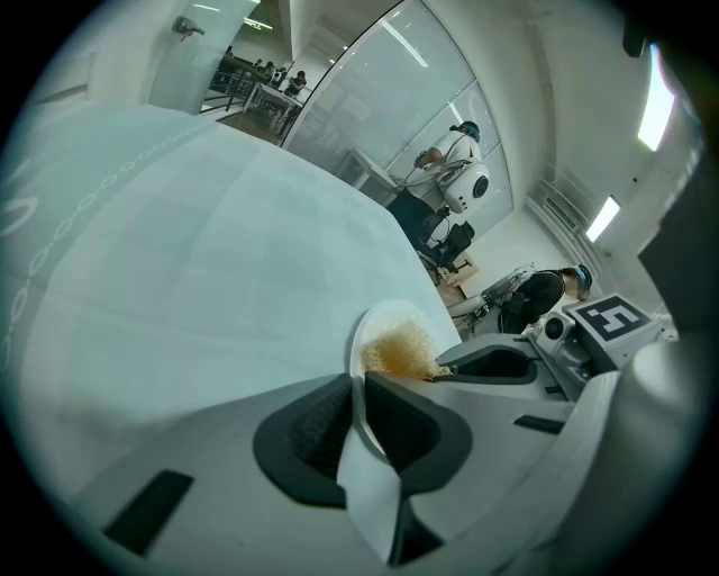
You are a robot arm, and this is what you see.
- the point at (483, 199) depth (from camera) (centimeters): 245.3
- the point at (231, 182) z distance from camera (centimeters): 13.1
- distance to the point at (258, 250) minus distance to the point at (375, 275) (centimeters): -9.3
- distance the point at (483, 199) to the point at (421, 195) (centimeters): 229.1
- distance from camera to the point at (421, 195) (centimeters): 122.9
